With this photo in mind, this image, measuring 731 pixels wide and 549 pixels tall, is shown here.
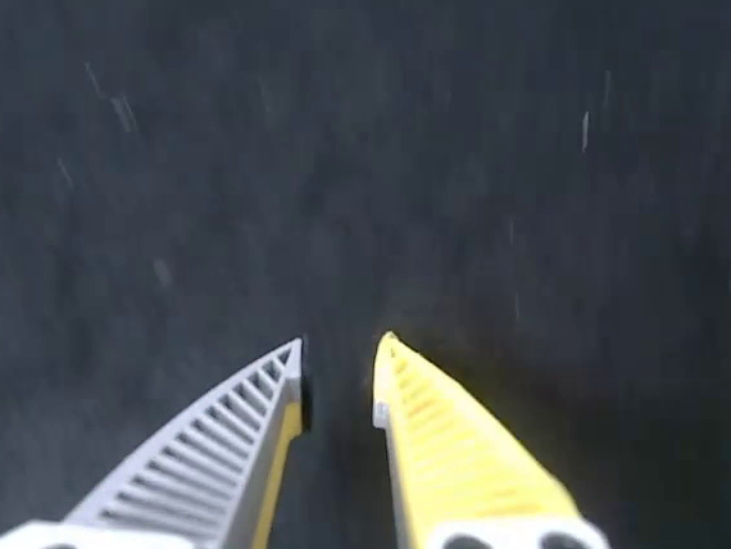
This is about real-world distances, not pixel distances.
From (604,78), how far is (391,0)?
2.40 inches

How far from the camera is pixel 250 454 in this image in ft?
0.308

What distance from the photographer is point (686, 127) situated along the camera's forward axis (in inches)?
5.79

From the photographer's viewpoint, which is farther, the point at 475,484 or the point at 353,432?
the point at 353,432

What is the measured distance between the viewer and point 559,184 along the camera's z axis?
0.146 metres

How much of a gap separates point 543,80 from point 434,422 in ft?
0.317

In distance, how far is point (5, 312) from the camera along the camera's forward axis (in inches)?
5.83

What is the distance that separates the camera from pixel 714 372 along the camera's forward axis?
0.135m

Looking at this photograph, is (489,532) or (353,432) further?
(353,432)

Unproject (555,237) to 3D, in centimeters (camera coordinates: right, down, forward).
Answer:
(4.6, -0.9, 14.3)

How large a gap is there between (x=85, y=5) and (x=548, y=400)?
16.6cm

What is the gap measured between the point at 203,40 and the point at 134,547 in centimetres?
13.9

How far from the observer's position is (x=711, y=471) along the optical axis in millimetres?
131

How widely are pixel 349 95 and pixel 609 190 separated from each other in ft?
0.231

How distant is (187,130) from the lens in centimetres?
15.9

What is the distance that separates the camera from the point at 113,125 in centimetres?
16.0

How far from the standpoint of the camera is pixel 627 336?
0.138 metres

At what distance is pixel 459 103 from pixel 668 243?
0.061m

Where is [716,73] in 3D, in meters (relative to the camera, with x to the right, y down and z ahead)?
(0.087, -0.050, 0.150)

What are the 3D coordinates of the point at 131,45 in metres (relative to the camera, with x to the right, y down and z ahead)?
(-0.067, -0.066, 0.165)

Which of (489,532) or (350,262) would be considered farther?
(350,262)
